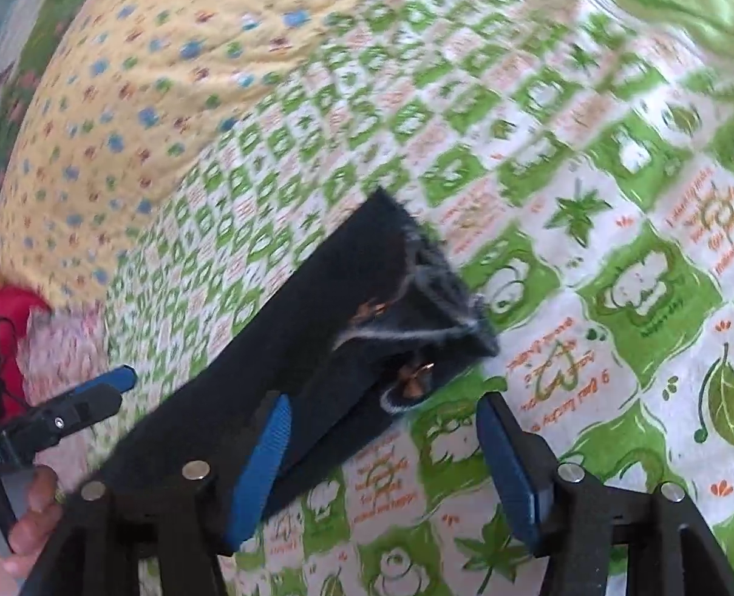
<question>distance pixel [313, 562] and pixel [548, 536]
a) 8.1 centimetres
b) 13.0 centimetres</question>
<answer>b</answer>
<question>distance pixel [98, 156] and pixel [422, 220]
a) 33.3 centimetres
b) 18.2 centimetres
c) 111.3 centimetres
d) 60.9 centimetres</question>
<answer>d</answer>
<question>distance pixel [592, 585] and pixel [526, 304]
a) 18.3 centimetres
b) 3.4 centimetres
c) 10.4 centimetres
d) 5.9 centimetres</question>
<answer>c</answer>
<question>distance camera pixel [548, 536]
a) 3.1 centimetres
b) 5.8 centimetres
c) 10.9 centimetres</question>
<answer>b</answer>
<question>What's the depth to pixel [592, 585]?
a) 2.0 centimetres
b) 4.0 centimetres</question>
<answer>b</answer>
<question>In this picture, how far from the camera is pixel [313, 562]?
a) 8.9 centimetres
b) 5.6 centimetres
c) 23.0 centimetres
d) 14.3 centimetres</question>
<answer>d</answer>
